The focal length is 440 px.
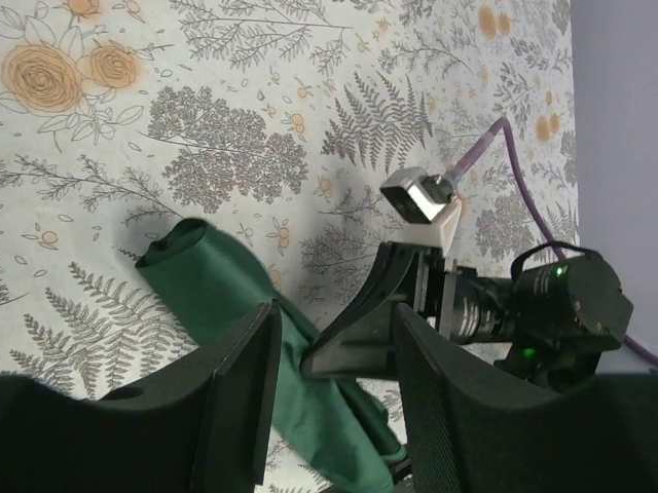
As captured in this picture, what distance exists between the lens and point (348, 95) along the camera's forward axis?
40.5 cm

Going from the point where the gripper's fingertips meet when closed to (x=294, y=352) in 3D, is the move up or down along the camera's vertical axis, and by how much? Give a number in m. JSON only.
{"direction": "down", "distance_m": 0.055}

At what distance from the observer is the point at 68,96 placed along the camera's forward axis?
10.60 inches

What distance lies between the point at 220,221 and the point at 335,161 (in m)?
0.124

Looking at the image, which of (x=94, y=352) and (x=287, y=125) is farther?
(x=287, y=125)

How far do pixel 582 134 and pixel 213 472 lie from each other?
0.839 metres

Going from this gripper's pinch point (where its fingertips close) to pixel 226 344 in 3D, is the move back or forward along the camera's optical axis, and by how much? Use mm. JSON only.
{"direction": "back", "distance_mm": 47}

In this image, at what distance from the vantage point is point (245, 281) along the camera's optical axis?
27.7 cm

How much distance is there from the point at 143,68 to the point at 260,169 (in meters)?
0.106

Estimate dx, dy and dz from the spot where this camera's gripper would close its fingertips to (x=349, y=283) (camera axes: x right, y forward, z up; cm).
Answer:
(1.7, 25.8, -1.4)

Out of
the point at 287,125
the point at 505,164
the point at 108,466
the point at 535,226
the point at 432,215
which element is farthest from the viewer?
the point at 535,226

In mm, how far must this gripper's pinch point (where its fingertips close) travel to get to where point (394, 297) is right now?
173

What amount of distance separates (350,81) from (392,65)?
62mm

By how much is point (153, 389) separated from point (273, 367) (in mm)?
59

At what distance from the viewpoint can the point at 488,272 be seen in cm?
55.1

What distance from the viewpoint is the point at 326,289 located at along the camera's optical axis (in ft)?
1.283

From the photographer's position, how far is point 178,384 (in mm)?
77

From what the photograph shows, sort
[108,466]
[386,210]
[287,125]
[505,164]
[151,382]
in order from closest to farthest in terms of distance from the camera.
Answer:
1. [108,466]
2. [151,382]
3. [287,125]
4. [386,210]
5. [505,164]

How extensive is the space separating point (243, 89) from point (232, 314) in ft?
0.573

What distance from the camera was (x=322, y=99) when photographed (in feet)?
1.271

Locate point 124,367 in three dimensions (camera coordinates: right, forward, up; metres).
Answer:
(-0.133, 0.288, -0.079)

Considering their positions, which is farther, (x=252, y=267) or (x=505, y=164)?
(x=505, y=164)

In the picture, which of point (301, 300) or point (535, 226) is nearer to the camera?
point (301, 300)

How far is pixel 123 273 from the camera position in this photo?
289 mm

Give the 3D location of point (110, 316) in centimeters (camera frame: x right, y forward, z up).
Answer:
(-13.9, 28.3, -4.5)

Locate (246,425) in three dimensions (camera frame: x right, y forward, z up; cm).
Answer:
(-1.8, 9.5, -3.9)

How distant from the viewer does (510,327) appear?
34.5 centimetres
